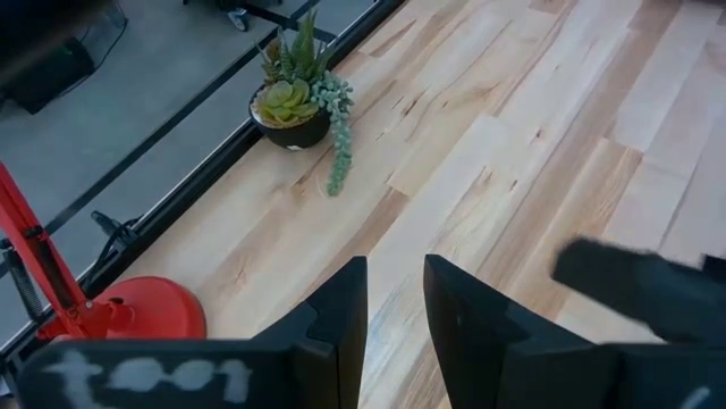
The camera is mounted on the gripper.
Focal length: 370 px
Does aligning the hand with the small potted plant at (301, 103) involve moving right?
nope
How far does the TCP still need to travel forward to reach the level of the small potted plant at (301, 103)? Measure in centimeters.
33.4 cm ahead.
